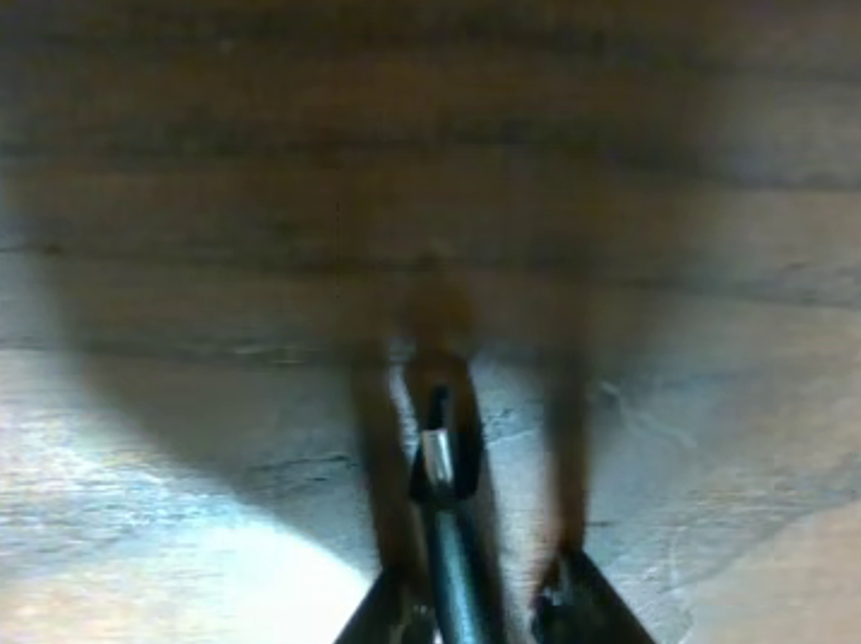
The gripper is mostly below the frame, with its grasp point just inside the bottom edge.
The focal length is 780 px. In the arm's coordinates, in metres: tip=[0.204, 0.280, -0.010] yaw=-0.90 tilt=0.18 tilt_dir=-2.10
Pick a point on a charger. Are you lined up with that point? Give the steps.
Charger: at (453, 544)
Spot straight below the gripper: (457, 620)
Error right in the picture ≈ -0.001 m
Error up in the picture ≈ 0.013 m
Picture right, in the arm's axes = (cos(yaw), sin(yaw)) = (cos(-0.90), sin(-0.90)) = (0.622, -0.783)
Picture up, in the arm's axes = (-sin(yaw), cos(yaw)) = (0.783, 0.622)
Move = error right × picture right + error up × picture up = -0.001 × (0.622, -0.783) + 0.013 × (0.783, 0.622) = (0.010, 0.009) m
Target = tip + move = (0.204, 0.280) + (0.010, 0.009) = (0.214, 0.289) m
Length of the move = √(0.010² + 0.009²) = 0.013 m
Lined up (within 0.02 m)? 0.013 < 0.02, so yes
